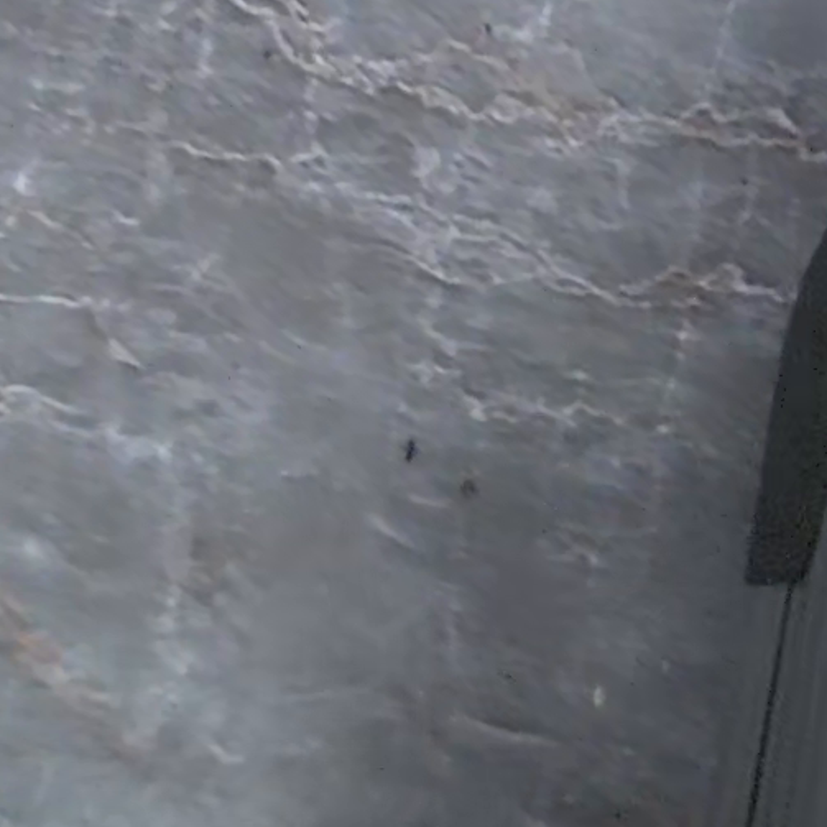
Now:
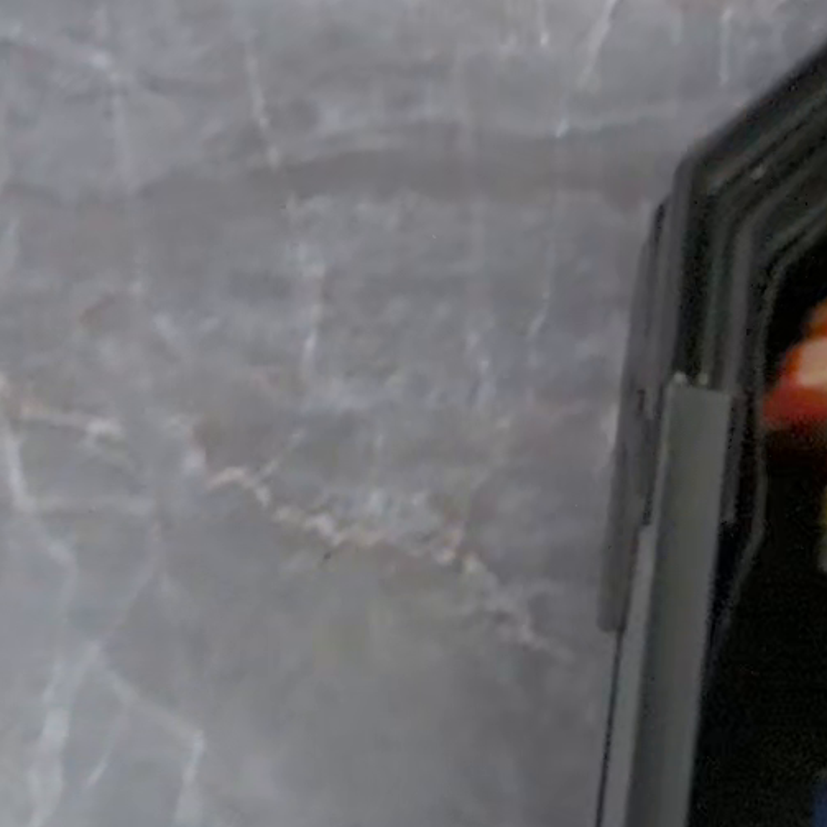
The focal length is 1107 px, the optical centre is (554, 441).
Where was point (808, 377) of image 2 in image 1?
moved
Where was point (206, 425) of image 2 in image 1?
out of view
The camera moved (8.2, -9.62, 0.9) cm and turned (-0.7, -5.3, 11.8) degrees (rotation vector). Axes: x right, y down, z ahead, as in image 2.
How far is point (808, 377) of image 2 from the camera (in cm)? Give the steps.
In image 1: it moved, so can't triangulate
Estimated depth ≈ 8.2 cm
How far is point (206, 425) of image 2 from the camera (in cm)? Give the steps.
In image 1: out of view, so can't triangulate
Estimated depth ≈ 12.7 cm
